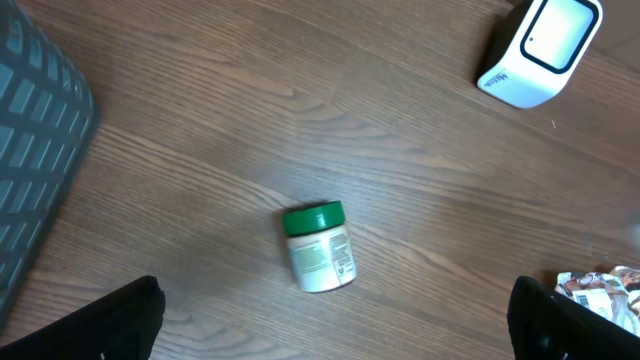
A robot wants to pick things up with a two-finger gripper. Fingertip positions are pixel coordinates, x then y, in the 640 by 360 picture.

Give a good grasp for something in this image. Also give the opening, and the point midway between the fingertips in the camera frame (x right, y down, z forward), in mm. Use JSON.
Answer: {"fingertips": [[278, 254], [355, 236]], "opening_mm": 85, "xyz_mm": [-5, 69, 350]}

